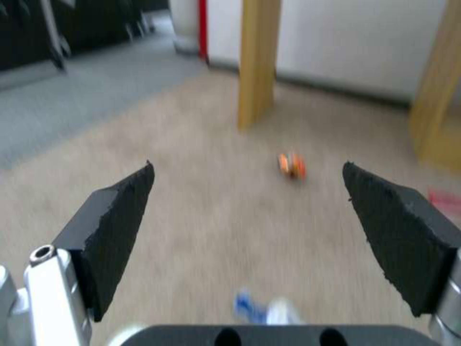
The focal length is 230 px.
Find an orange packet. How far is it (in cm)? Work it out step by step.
Position in the image: (292, 165)
Endpoints: (279, 166), (305, 166)
Span in the image = 305 − 279 = 26 px
Actual span ≈ 7.9 cm
Distance = focal length × actual span ÷ span in the image = 230 × 7.9 ÷ 26 = 69.9 cm
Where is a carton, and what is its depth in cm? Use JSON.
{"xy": [261, 309], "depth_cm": 43.1}
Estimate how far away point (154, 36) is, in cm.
243.2
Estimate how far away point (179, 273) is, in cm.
49.5
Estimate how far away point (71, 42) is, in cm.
162.0
